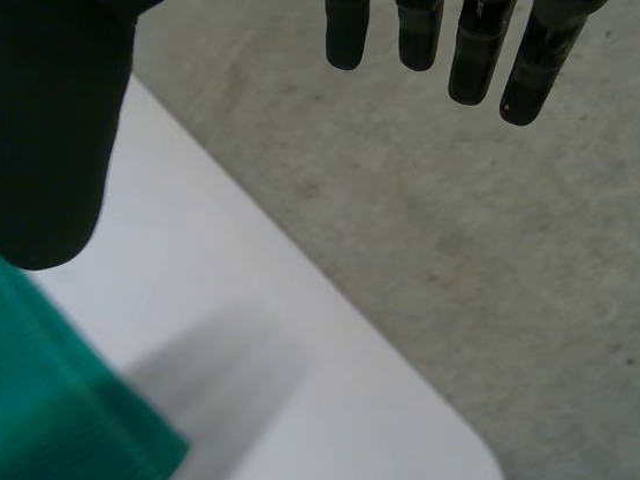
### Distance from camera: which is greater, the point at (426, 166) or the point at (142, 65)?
the point at (142, 65)

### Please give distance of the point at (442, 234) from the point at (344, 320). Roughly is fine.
roughly 170 millimeters

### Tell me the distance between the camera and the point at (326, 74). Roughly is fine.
roughly 591 millimeters

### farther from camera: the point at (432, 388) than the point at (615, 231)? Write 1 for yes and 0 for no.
1

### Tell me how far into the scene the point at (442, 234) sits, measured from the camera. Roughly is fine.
roughly 582 millimeters

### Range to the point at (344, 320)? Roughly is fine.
roughly 600 millimeters

